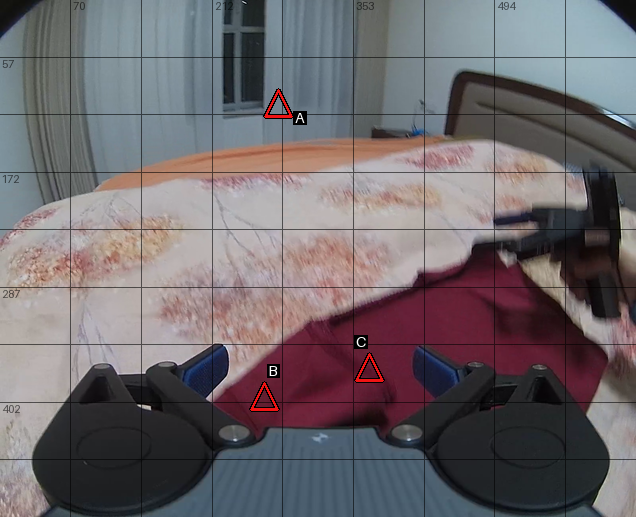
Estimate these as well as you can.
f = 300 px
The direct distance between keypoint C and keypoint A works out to 241.8 centimeters.
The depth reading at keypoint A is 210.4 centimeters.
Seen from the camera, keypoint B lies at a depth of 20.8 centimeters.
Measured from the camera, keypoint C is 23.7 centimeters away.
